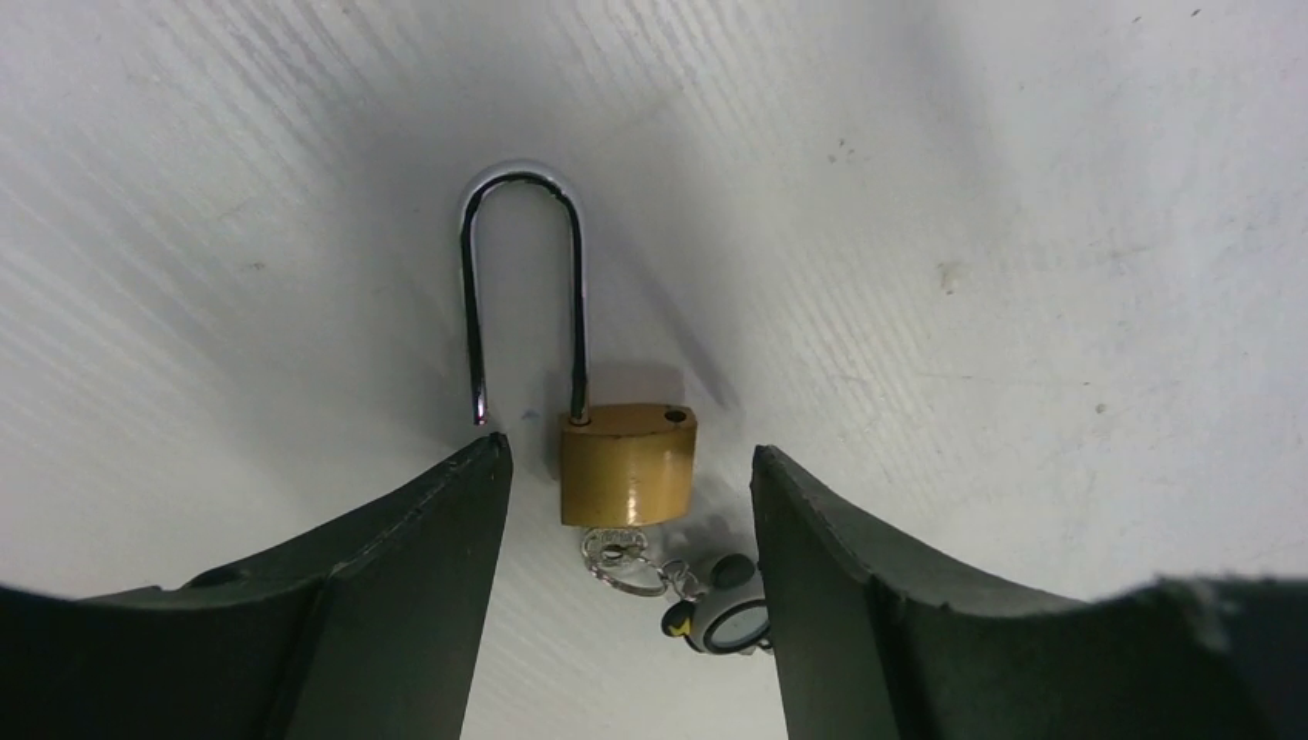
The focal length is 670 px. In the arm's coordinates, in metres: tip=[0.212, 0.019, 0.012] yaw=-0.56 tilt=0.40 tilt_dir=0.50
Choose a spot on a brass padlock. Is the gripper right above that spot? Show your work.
Brass padlock: at (628, 440)
Spot straight below the gripper: (627, 454)
Error right in the image ≈ 0.000 m
Error up in the image ≈ 0.008 m
Image right, in the arm's axes = (cos(yaw), sin(yaw)) = (cos(-0.56), sin(-0.56)) = (0.847, -0.531)
Image up, in the arm's axes = (-sin(yaw), cos(yaw)) = (0.531, 0.847)
Move = error right · image right + error up · image up = 0.000 · (0.847, -0.531) + 0.008 · (0.531, 0.847) = (0.004, 0.007) m
Target = tip + move = (0.212, 0.019) + (0.004, 0.007) = (0.216, 0.026) m
Length of the move = √(0.004² + 0.007²) = 0.008 m
Lined up (within 0.02 m)? 0.008 < 0.02, so yes
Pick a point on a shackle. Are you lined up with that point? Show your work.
Shackle: at (520, 170)
Spot straight below the gripper: (627, 454)
Error right in the image ≈ -0.017 m
Error up in the image ≈ 0.061 m
Image right, in the arm's axes = (cos(yaw), sin(yaw)) = (cos(-0.56), sin(-0.56)) = (0.847, -0.531)
Image up, in the arm's axes = (-sin(yaw), cos(yaw)) = (0.531, 0.847)
Move = error right · image right + error up · image up = -0.017 · (0.847, -0.531) + 0.061 · (0.531, 0.847) = (0.018, 0.061) m
Target = tip + move = (0.212, 0.019) + (0.018, 0.061) = (0.230, 0.080) m
Length of the move = √(0.018² + 0.061²) = 0.064 m
Lined up (within 0.02 m)? 0.064 ≥ 0.02, so no
